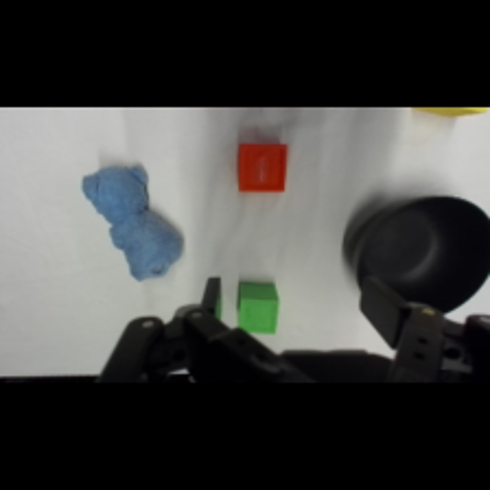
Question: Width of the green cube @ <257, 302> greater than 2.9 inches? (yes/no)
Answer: No.

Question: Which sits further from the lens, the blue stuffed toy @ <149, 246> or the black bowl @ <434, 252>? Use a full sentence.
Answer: When the black bowl @ <434, 252> and the blue stuffed toy @ <149, 246> are compared by camera distance, the farther is the black bowl.

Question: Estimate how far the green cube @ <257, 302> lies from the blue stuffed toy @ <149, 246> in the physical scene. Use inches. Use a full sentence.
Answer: The segment joining the blue stuffed toy @ <149, 246> and the green cube @ <257, 302> has a length of 7 inches.

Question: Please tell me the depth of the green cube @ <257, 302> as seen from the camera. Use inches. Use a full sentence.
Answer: From where the picture was taken, the green cube @ <257, 302> is about 15 inches away.

